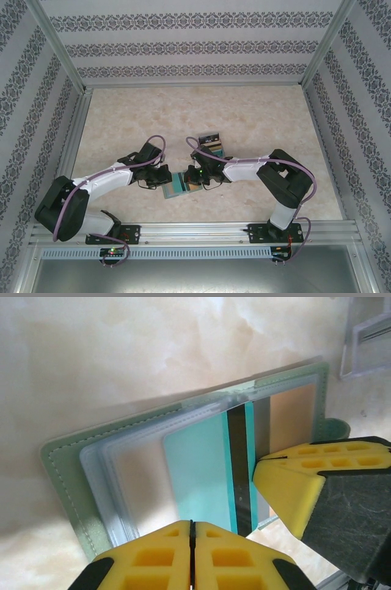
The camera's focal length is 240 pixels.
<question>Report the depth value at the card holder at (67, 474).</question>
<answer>92 mm</answer>
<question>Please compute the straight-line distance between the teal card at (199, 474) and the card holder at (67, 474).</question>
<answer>60 mm</answer>
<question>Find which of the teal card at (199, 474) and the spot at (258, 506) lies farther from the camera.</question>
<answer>the spot at (258, 506)</answer>
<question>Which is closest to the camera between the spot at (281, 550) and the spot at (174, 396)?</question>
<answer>the spot at (174, 396)</answer>
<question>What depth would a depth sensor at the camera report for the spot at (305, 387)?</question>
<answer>147 mm</answer>
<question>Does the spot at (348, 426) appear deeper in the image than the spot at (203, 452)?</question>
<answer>yep</answer>
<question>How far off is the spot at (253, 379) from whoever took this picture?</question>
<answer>125 mm</answer>
